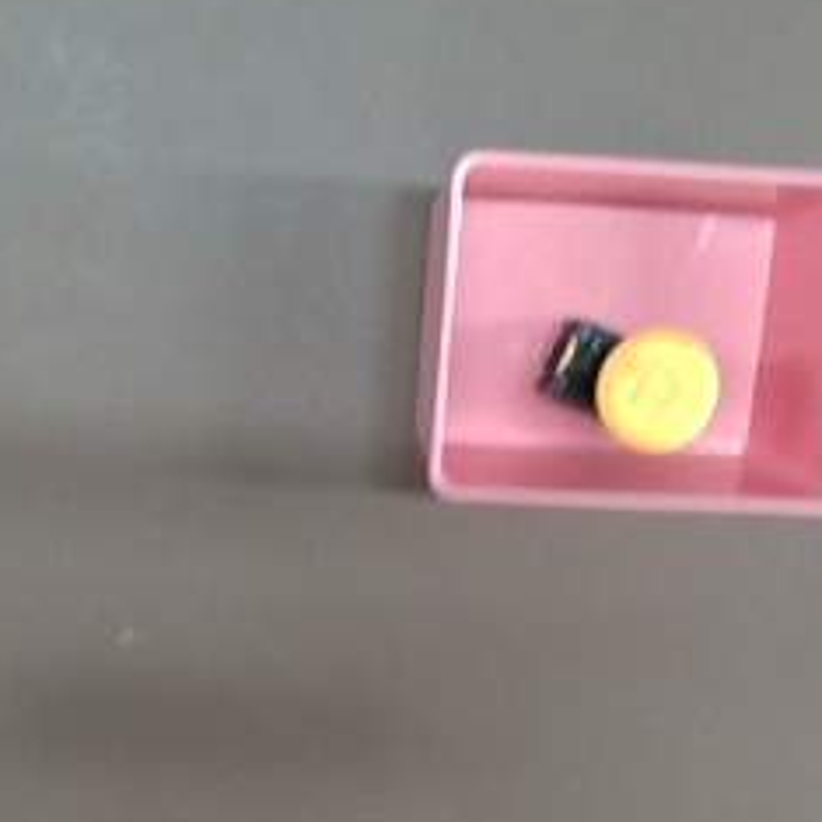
In this image, the depth of the yellow button at [659, 376] is roughly 0.428 meters.
The estimated width of the yellow button at [659, 376] is 0.038 meters.
Looking through the camera, the pink plastic bin at [760, 260] is about 0.503 meters away.
